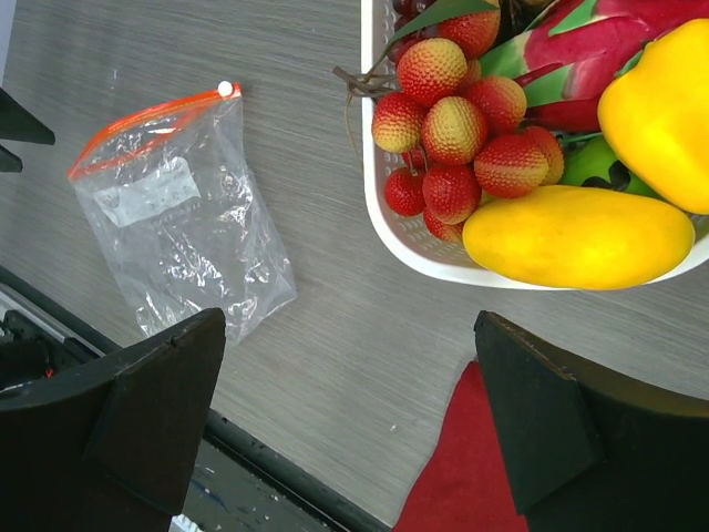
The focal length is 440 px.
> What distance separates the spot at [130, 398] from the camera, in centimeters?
8.7
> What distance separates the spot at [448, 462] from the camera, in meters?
0.379
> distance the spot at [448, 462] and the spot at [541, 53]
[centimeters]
32.8
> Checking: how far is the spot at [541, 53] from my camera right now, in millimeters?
274
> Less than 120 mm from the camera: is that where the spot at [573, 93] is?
No
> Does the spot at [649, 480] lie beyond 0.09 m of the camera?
No
